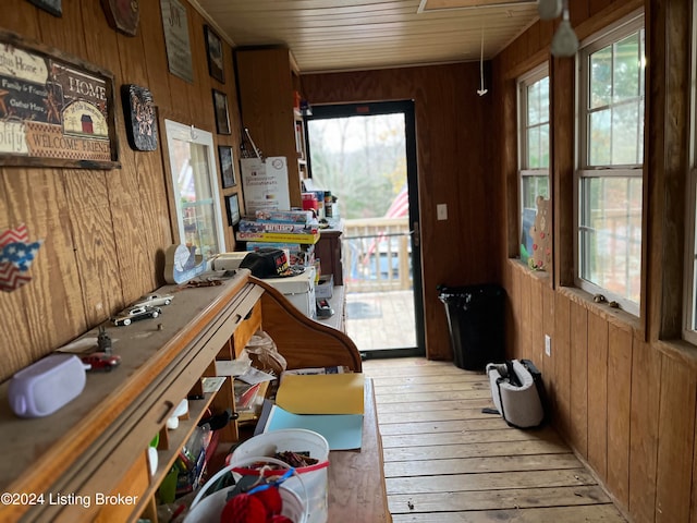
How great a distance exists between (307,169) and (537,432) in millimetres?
2449

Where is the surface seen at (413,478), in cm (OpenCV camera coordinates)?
(33, 109, 250)

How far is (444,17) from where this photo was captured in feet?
8.50

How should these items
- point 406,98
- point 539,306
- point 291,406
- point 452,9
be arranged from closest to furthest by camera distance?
1. point 291,406
2. point 452,9
3. point 539,306
4. point 406,98

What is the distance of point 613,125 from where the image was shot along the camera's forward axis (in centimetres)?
219

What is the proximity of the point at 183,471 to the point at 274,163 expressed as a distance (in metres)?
2.01

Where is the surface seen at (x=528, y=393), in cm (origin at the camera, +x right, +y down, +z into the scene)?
(103, 76, 286)

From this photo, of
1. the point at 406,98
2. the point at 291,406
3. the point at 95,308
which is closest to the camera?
the point at 95,308

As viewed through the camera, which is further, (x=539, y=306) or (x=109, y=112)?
(x=539, y=306)

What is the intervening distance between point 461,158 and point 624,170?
180cm

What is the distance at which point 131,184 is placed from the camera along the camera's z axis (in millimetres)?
1404

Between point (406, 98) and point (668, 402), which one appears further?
point (406, 98)

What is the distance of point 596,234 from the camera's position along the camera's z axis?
241cm

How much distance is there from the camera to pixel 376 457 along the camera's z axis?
53.2 inches

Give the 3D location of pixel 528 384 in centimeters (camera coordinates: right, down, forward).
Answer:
(104, 71, 288)

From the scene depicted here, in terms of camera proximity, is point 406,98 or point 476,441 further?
point 406,98

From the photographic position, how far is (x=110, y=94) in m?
1.30

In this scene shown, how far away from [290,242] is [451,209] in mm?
1739

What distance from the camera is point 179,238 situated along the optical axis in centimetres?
174

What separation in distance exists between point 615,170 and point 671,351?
2.78 ft

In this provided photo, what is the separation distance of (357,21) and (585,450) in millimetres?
2453

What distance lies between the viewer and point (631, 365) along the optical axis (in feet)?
6.52

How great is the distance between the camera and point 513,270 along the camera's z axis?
11.4 feet
